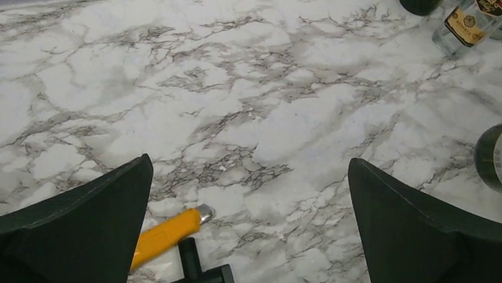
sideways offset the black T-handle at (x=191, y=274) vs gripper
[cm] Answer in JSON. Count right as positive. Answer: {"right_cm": -7.2}
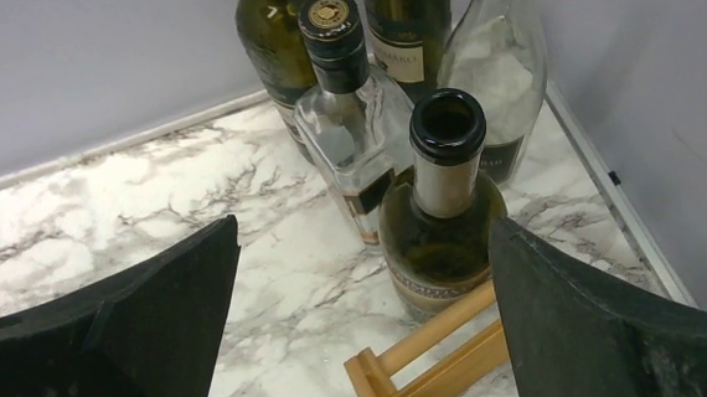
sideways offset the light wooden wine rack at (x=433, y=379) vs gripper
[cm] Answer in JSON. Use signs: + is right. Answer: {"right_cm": 3.4}
